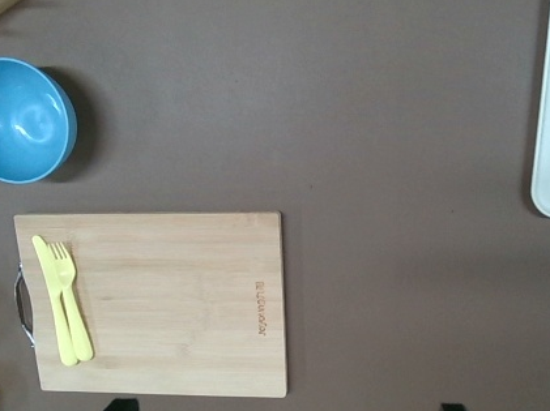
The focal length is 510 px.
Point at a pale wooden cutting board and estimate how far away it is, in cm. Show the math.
Pixel: (179, 290)
Edges: (32, 306), (283, 305)
Apparent size = √((283 - 32)² + (306 - 305)²) = 251 px
Actual size ≈ 32.4 cm
Distance from the camera = focal length · actual size / apparent size = 510 · 32.4 / 251 = 65.8 cm
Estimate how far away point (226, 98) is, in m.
0.580
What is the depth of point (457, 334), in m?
0.623
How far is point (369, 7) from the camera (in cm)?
54.8
